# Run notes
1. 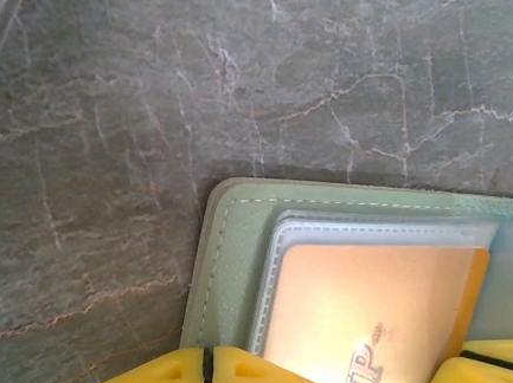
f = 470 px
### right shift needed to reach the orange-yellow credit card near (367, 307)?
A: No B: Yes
B

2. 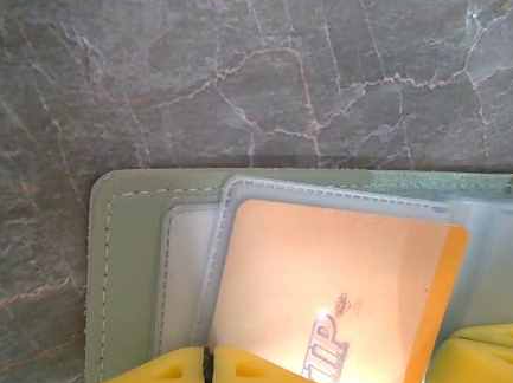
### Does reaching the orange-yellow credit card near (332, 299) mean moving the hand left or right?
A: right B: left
A

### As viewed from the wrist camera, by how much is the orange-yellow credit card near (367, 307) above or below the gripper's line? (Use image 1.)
0.007 metres up

